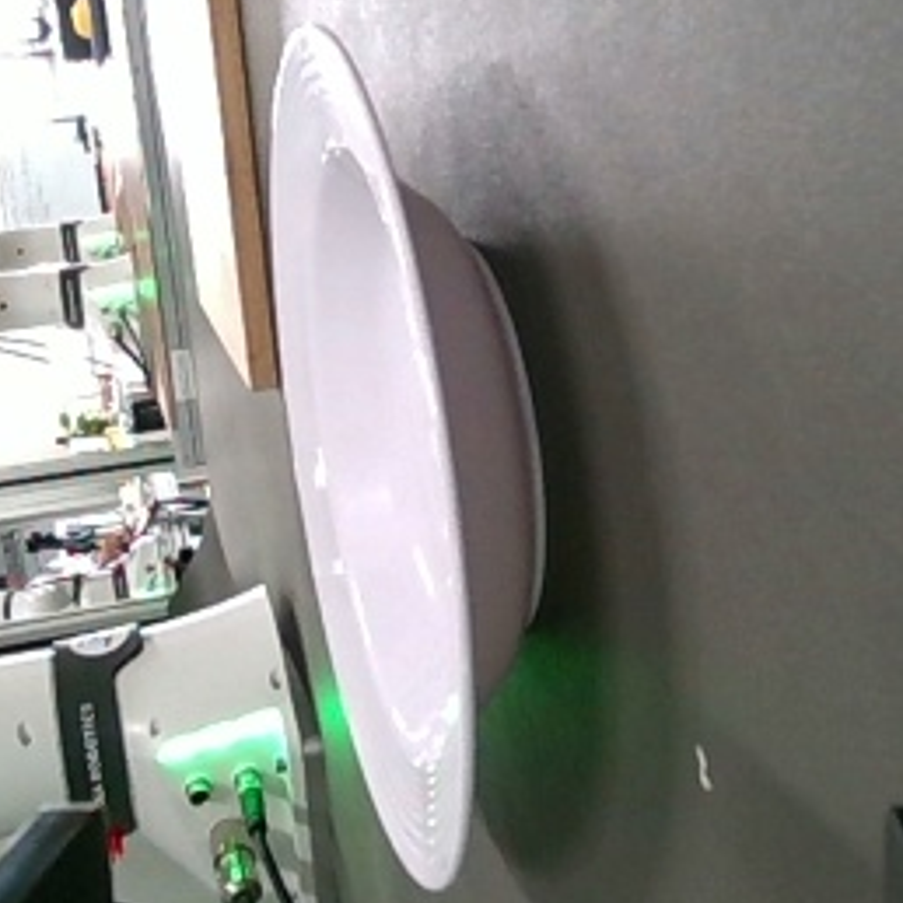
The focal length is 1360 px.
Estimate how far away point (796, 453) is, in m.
0.198
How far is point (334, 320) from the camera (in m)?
0.419
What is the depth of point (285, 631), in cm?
91.7
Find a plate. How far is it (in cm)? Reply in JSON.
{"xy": [400, 530], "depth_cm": 39.6}
